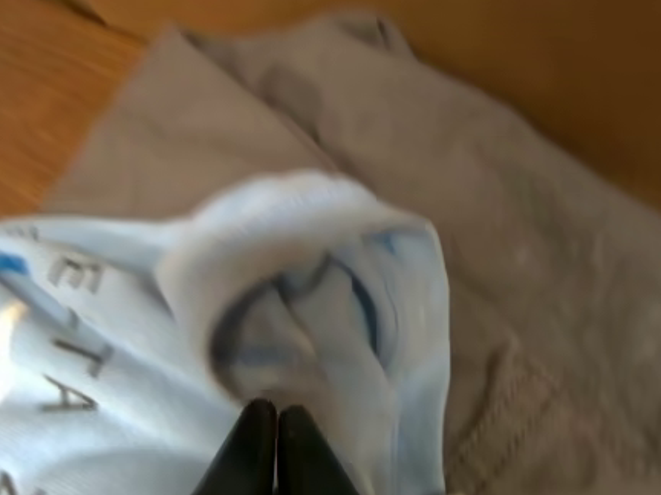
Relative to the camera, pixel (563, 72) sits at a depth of 152 mm.
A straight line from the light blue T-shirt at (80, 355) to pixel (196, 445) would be 38 mm long.
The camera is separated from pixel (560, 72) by 153 mm.
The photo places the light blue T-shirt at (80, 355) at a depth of 120 mm.
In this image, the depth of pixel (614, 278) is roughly 145 mm.
